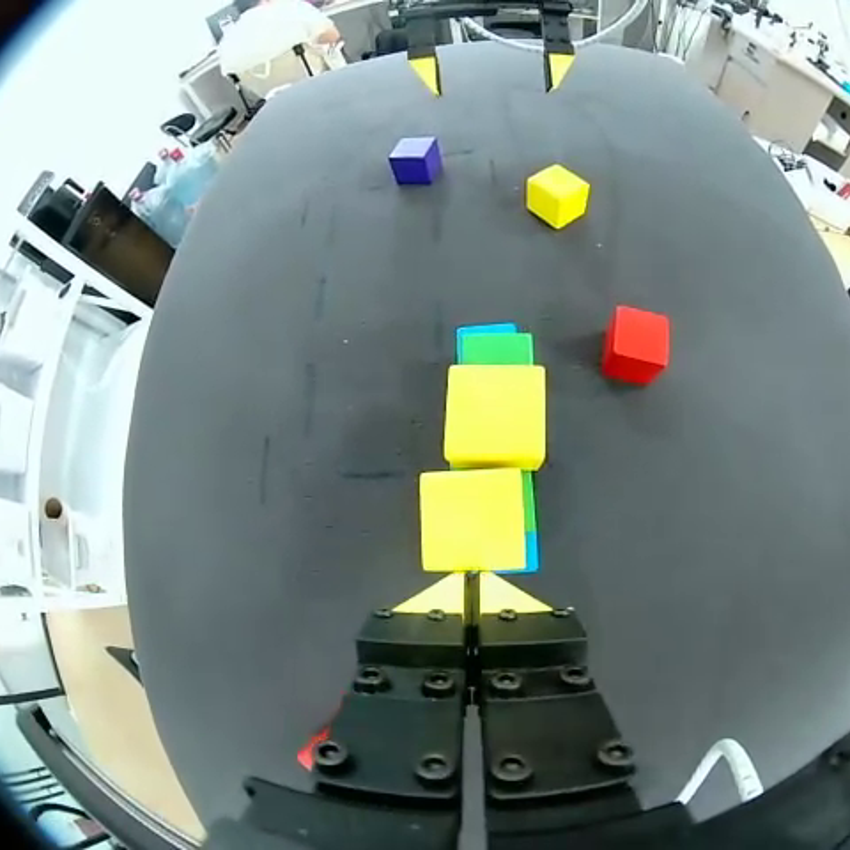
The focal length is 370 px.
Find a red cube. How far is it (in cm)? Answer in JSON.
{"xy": [636, 349], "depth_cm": 17.5}
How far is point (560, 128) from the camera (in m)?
0.257
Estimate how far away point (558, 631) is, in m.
0.076
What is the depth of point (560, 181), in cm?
20.3
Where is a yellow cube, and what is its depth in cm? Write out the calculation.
Location: (471, 509)
Opposite edges: (422, 522), (523, 519)
Size in pixels = √((523 - 422)² + (522 - 519)²) = 101 px
Real size ≈ 3.0 cm
Distance from the camera = focal length × real size / size in pixels = 370 × 3.0 / 101 = 11.0 cm
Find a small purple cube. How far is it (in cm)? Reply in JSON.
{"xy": [415, 158], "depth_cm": 22.4}
